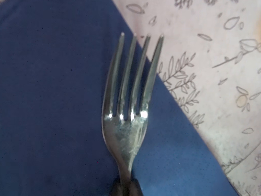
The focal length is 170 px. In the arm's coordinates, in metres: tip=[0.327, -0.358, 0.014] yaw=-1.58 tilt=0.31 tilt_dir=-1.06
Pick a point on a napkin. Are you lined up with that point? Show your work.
Napkin: at (7, 101)
Where the gripper would land: (124, 186)
Error right in the image ~ -0.046 m
Error up in the image ~ 0.054 m
Image right, in the arm's axes = (cos(yaw), sin(yaw)) = (cos(-1.58), sin(-1.58)) = (-0.009, -1.000)
Image up, in the arm's axes = (-sin(yaw), cos(yaw)) = (1.000, -0.009)
Move = error right * image right + error up * image up = -0.046 * (-0.009, -1.000) + 0.054 * (1.000, -0.009) = (0.054, 0.046) m
Goal = tip + move = (0.327, -0.358) + (0.054, 0.046) = (0.381, -0.312) m
Length of the move = sqrt(0.054**2 + 0.046**2) = 0.071 m
Lined up (within 0.02 m)? 0.071 >= 0.02, so no
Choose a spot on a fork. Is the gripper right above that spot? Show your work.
Fork: at (127, 130)
Where the gripper would land: (124, 186)
Error right in the image ~ 0.002 m
Error up in the image ~ 0.035 m
Image right, in the arm's axes = (cos(yaw), sin(yaw)) = (cos(-1.58), sin(-1.58)) = (-0.009, -1.000)
Image up, in the arm's axes = (-sin(yaw), cos(yaw)) = (1.000, -0.009)
Move = error right * image right + error up * image up = 0.002 * (-0.009, -1.000) + 0.035 * (1.000, -0.009) = (0.035, -0.002) m
Goal = tip + move = (0.327, -0.358) + (0.035, -0.002) = (0.362, -0.360) m
Length of the move = sqrt(0.035**2 + (-0.002)**2) = 0.035 m
Lined up (within 0.02 m)? 0.035 >= 0.02, so no
